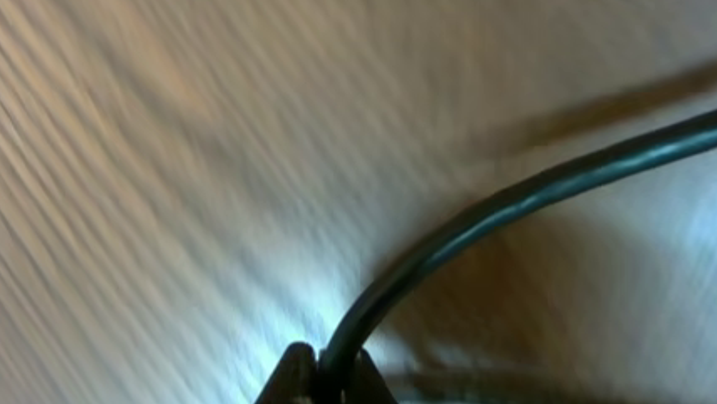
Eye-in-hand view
Q1. Work out which of the spot at (366, 399) and the spot at (536, 145) is closer to the camera.
A1. The spot at (366, 399).

Q2. Straight-line distance, the spot at (366, 399) to the spot at (394, 310)? No need to be exact.
A2. ~3 cm.

Q3. How far does the spot at (275, 230) sit from the spot at (573, 89)? No need to be exact.
A3. ~6 cm.

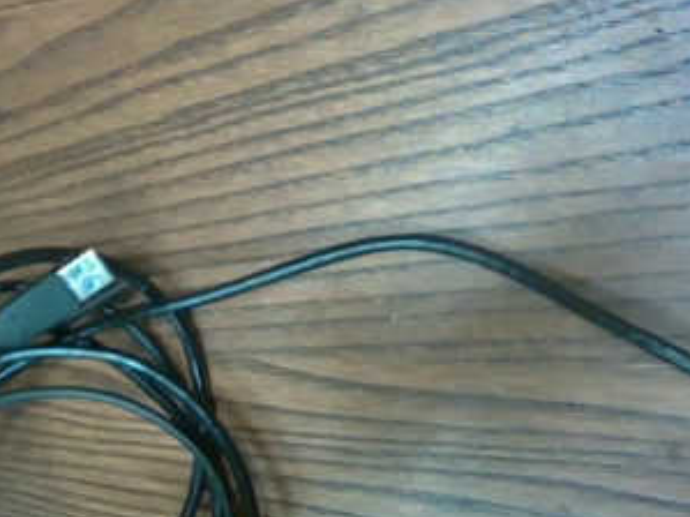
Q4. Straight-line distance, the spot at (15, 312) to the spot at (275, 460)? No need to be exact.
A4. ~10 cm.

Q5. How far does the spot at (268, 280) sit from the spot at (174, 61)? No need to be exact.
A5. ~8 cm.

